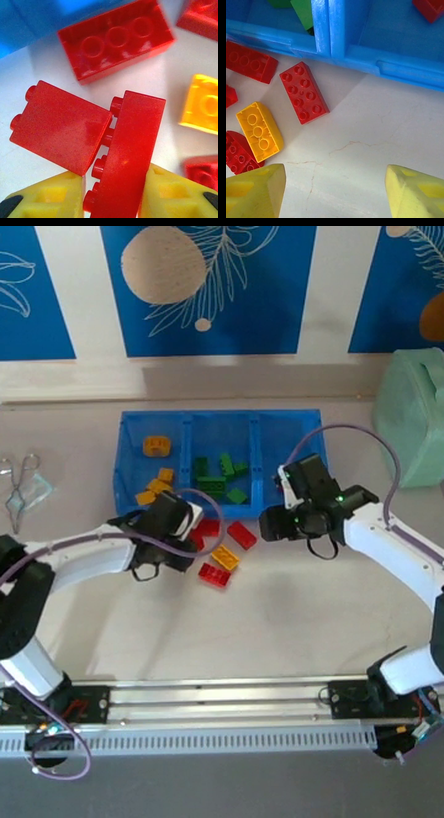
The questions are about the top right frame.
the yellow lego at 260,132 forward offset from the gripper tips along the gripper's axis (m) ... 0.102
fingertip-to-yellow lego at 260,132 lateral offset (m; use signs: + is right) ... -0.087
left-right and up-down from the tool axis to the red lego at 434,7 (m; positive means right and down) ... [+0.091, -0.083]
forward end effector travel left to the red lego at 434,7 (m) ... 0.121
